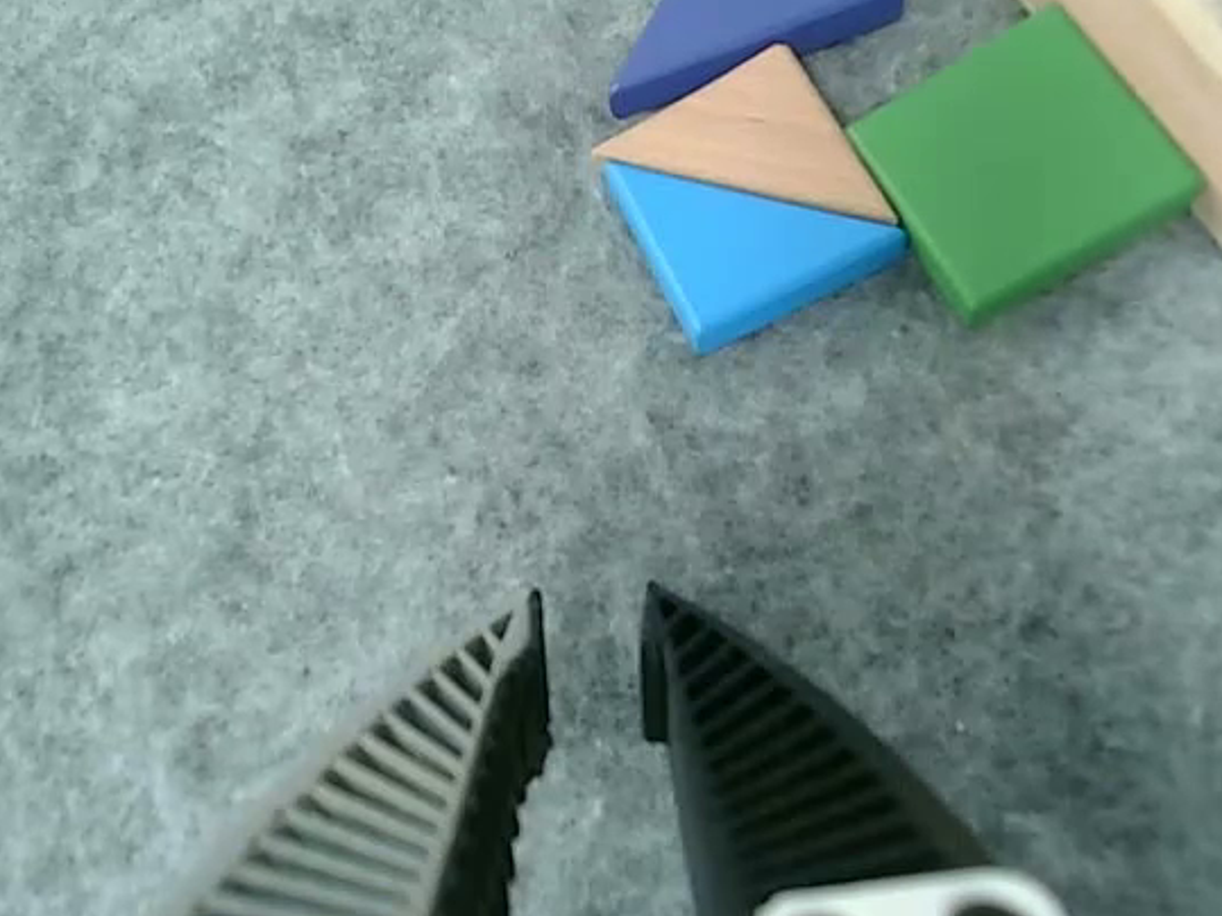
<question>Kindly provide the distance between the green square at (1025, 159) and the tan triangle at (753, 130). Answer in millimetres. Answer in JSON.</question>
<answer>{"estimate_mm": 39}</answer>
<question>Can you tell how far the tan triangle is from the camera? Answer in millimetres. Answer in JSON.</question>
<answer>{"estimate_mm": 154}</answer>
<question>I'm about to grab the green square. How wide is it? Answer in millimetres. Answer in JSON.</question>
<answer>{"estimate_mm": 37}</answer>
